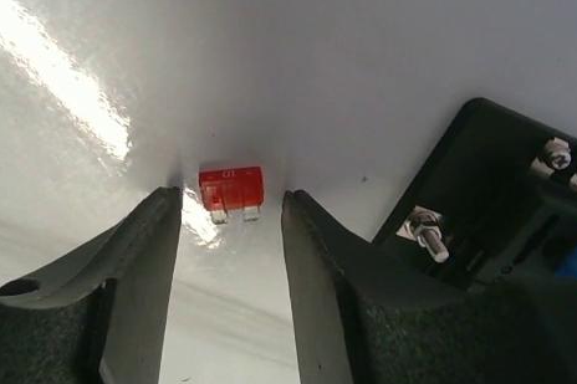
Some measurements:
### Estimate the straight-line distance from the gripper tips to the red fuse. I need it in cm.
0.3 centimetres

